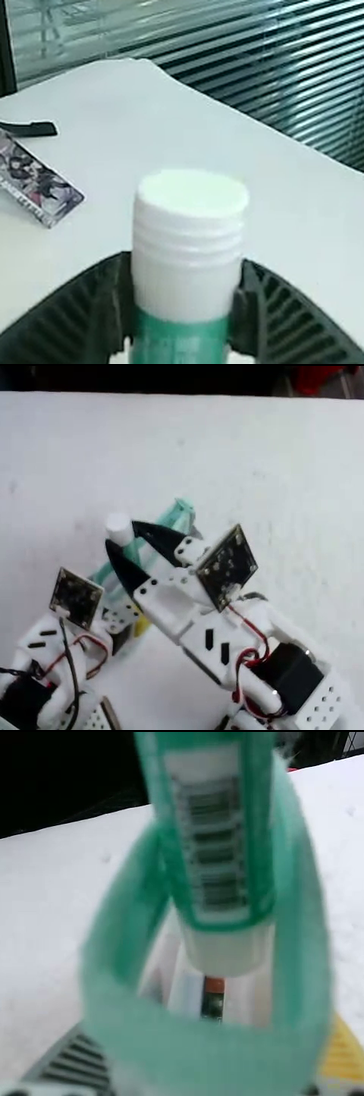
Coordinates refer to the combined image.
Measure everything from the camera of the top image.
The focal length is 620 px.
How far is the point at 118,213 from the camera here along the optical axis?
0.52 meters

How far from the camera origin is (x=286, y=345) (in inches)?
4.12

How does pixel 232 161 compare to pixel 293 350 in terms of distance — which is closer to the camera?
pixel 293 350

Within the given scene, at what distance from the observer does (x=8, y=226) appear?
0.51 meters

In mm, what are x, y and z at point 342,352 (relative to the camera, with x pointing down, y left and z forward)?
(28, -26, 103)

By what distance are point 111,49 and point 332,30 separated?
54.1cm

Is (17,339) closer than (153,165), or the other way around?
(17,339)

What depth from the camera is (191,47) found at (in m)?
0.97

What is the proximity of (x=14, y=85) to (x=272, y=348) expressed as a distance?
670 mm

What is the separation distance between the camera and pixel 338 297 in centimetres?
44.8

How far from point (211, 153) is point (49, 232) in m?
0.18

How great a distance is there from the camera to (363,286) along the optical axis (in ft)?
1.50

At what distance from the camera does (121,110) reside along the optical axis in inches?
25.97

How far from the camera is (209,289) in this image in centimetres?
12.4

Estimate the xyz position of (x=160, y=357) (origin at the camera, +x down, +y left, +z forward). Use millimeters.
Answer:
(36, 4, 128)

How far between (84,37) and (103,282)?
744 mm

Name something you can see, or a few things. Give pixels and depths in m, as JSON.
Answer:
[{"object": "glue stick", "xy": [177, 356], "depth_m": 0.127}]
